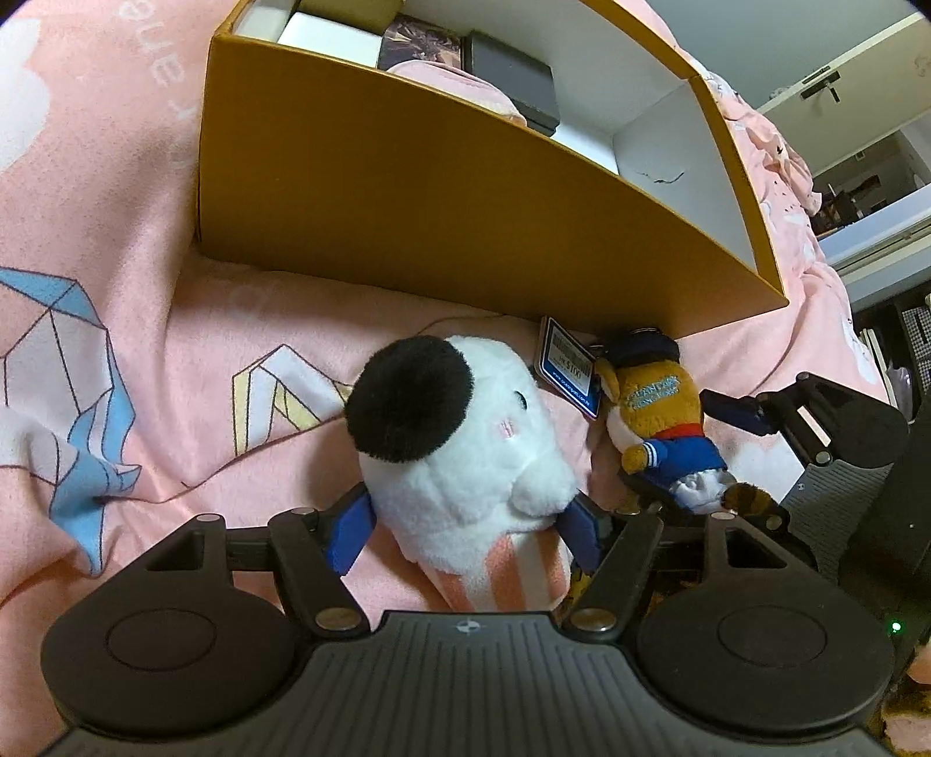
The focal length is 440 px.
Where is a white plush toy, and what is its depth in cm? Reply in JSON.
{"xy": [451, 427], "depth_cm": 11.9}
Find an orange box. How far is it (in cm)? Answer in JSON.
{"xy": [337, 169], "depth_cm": 11.3}
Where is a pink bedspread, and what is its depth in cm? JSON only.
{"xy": [169, 385], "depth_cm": 13.3}
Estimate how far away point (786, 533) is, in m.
0.132
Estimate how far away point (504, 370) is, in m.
0.140
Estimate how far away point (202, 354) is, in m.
0.144
